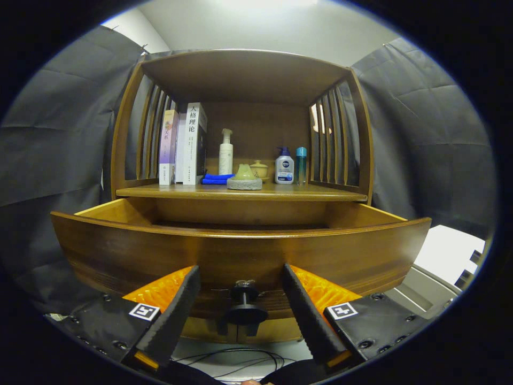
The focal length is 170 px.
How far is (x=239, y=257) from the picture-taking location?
136 millimetres

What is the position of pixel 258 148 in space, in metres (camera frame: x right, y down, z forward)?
(0.009, -0.187, 0.639)

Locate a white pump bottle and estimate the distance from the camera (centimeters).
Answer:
[226, 153], 52.6 centimeters

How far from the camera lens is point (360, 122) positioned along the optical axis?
326 millimetres

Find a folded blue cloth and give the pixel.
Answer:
(217,178)

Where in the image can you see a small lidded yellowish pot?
(259, 170)

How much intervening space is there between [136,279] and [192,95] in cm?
65.2

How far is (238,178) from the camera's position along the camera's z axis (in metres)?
0.35

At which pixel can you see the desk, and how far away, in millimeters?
(325, 193), 339 millimeters

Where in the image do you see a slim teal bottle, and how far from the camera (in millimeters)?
[301,164], 569 millimeters

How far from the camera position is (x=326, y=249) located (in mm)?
145

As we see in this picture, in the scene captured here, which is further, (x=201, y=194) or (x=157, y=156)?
(x=157, y=156)

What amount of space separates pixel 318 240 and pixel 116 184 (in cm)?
37.5

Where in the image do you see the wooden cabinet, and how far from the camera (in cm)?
(242,80), 43.5 cm

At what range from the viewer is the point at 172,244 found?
130mm

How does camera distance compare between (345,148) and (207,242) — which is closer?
(207,242)

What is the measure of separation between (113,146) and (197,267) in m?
0.34

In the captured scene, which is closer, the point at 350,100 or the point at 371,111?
the point at 371,111

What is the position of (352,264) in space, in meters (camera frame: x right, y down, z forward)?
(0.103, 0.085, 0.151)

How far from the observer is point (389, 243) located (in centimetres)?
15.5

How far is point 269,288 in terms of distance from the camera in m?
0.14

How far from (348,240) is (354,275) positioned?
5.7cm

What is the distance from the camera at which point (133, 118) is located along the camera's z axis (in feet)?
2.30
